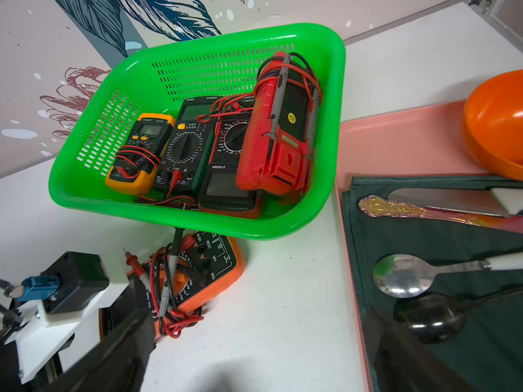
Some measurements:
From this vantage point, how far off is the pink tray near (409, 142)? A rough figure will do. Say it as you would aloud.
Answer: Eleven inches.
How far should the hand move laterally to line up with the pink tray? A rough figure will do. Say it as you would aloud.
Answer: Eight inches right.
Do we move right or left to line up with the green basket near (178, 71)?
Answer: Left.
What distance lies between the black multimeter near (191, 139) and the tips of the gripper? A rough figure will do. Say it as you would aloud.
Answer: Ten inches.
How far should the end effector advance along its axis to be level with the green basket? A rough figure will do. Say it as you would aloud.
Answer: Thirteen inches.
